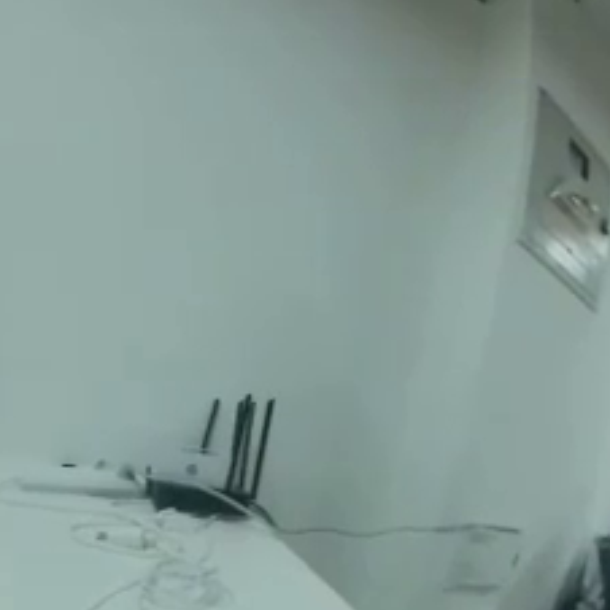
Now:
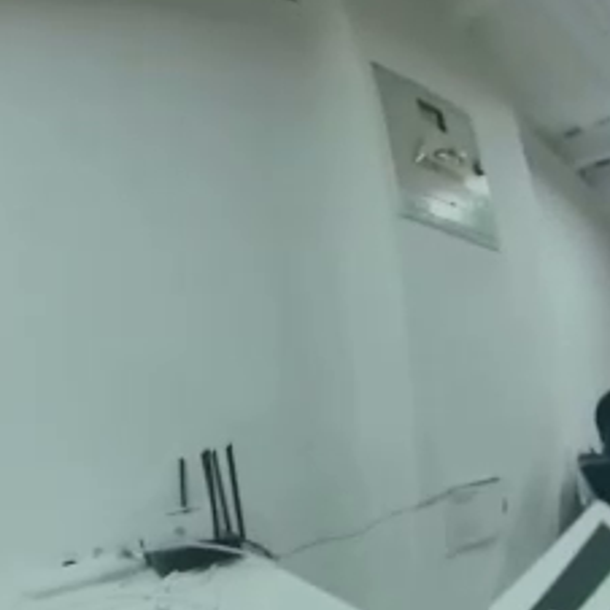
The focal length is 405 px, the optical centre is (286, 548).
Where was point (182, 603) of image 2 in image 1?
[170, 542]
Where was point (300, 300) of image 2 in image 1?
[389, 288]
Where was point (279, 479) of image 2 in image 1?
[306, 455]
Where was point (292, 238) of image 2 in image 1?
[402, 225]
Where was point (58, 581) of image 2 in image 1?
[50, 480]
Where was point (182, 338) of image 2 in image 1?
[259, 281]
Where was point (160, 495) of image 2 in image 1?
[183, 428]
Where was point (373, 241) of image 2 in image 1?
[480, 256]
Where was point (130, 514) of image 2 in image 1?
[146, 438]
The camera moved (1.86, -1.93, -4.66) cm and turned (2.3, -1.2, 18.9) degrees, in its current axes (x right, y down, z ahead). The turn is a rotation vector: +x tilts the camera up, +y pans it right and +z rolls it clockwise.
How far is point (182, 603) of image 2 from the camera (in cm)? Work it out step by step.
Same point in image 1: (170, 542)
Lens distortion: small
Corrected for the turn = (170, 542) rotated by (-2.3, 1.2, -18.9) degrees = (186, 594)
Shift in y = 594 - 603 = -9 px, too small to triangulate
Depth ~ 60.5 cm
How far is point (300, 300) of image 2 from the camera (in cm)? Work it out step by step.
Same point in image 1: (389, 288)
Lens distortion: too large to triangulate
Depth ~ 100.2 cm
